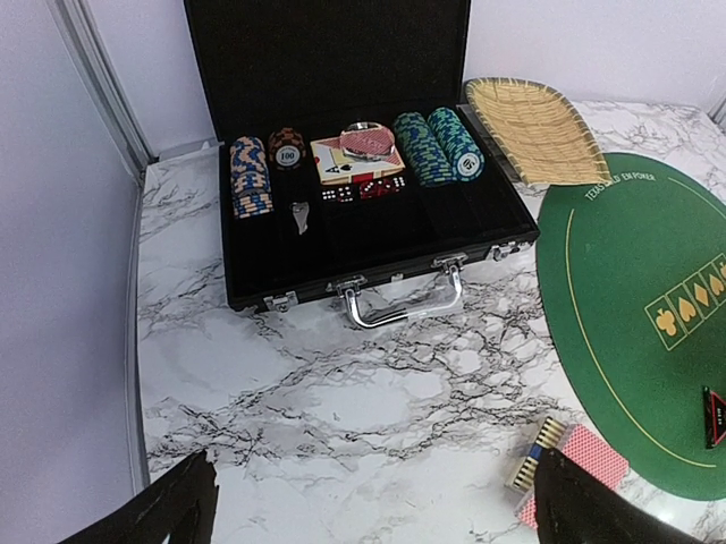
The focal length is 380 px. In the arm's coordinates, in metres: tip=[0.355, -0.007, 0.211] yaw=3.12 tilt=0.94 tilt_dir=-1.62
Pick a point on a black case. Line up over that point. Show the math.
Black case: at (315, 67)
Spot straight below the gripper: (363, 475)
Error right in the picture ~ -0.052 m
Error up in the picture ~ 0.370 m
Picture right, in the arm's axes = (cos(yaw), sin(yaw)) = (cos(3.12), sin(3.12)) = (-1.000, 0.022)
Picture up, in the arm's axes = (-sin(yaw), cos(yaw)) = (-0.022, -1.000)
Move = error right * picture right + error up * picture up = -0.052 * (-1.000, 0.022) + 0.370 * (-0.022, -1.000) = (0.044, -0.371) m
Goal = tip + move = (0.355, -0.007) + (0.044, -0.371) = (0.399, -0.378) m
Length of the move = sqrt(0.044**2 + (-0.371)**2) = 0.374 m
Lined up before the move (within 0.02 m)? 0.374 >= 0.02, so no
